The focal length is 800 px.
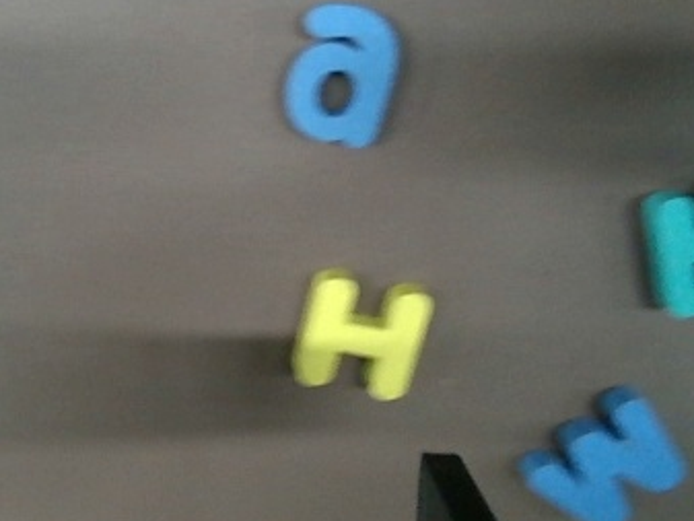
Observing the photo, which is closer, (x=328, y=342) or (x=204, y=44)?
(x=204, y=44)

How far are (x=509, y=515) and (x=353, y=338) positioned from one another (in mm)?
79

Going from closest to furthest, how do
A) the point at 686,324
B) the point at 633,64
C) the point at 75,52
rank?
the point at 75,52, the point at 633,64, the point at 686,324

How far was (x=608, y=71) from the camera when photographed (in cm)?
20.6

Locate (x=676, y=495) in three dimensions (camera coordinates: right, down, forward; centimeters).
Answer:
(9.5, 6.8, 25.4)

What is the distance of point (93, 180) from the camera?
0.649 feet

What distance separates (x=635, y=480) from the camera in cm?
24.3

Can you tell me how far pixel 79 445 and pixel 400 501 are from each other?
0.095 meters

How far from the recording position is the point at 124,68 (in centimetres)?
18.9

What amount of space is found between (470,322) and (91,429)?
0.360 feet

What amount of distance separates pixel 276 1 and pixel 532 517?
0.167 metres

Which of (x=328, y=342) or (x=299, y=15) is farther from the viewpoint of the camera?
(x=328, y=342)

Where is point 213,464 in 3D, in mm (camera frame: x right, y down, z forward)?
(-39, 58, 231)

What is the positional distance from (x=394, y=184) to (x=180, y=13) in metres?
0.070

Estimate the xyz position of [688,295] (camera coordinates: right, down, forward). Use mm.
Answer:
(88, 8, 223)

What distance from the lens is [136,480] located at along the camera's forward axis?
9.05 inches

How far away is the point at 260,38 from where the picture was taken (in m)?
0.191

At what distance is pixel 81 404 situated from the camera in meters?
0.219

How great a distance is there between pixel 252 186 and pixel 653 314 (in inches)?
4.55

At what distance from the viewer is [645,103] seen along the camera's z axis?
211 millimetres

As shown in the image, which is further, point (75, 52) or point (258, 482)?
point (258, 482)

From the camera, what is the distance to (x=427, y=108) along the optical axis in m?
0.203

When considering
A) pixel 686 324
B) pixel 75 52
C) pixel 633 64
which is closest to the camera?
pixel 75 52
